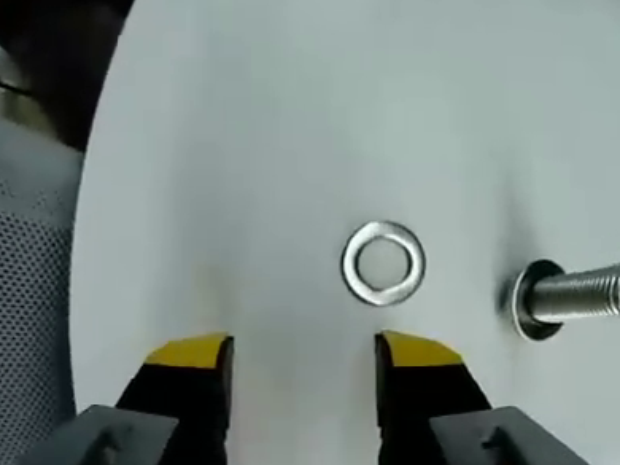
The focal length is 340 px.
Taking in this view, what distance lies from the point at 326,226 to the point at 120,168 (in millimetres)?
107

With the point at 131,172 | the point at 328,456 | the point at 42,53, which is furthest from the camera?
the point at 42,53

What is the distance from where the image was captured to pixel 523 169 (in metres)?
0.148

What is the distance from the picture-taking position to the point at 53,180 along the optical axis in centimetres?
14.3

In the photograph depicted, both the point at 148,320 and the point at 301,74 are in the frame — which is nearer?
the point at 148,320

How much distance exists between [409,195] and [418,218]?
0.038 ft

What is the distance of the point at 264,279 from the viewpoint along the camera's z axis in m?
0.139

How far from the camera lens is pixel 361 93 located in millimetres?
156

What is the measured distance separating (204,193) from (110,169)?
5.6 cm

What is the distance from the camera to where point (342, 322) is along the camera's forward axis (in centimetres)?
13.6

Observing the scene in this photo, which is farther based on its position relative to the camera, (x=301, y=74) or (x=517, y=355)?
(x=301, y=74)

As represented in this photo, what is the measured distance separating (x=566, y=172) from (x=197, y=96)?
0.683ft

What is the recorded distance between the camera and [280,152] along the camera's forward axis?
0.150 meters

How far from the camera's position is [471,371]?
0.429ft

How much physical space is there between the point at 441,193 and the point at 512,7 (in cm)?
17.0

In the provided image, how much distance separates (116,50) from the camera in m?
0.165

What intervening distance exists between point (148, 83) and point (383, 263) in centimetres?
15.5

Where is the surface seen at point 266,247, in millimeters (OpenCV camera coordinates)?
(-18, 7, 142)

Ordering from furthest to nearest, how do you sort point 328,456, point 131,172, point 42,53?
1. point 42,53
2. point 131,172
3. point 328,456

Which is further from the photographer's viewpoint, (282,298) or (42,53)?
(42,53)

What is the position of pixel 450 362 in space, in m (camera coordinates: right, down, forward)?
(0.040, 0.038, 0.086)

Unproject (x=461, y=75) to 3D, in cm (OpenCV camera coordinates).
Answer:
(8.6, -8.4, 15.8)

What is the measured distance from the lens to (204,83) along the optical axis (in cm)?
15.7
